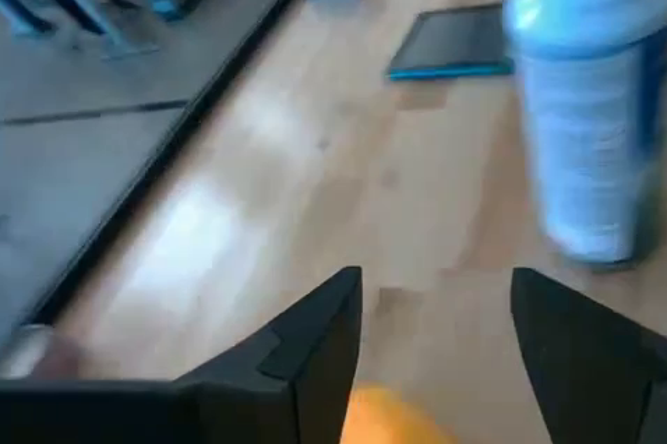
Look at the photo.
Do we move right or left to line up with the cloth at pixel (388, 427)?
From what I can see, left.

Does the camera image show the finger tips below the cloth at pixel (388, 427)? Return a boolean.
False.

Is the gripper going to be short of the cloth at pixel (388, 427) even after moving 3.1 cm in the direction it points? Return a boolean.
true

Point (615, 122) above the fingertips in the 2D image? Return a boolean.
True.

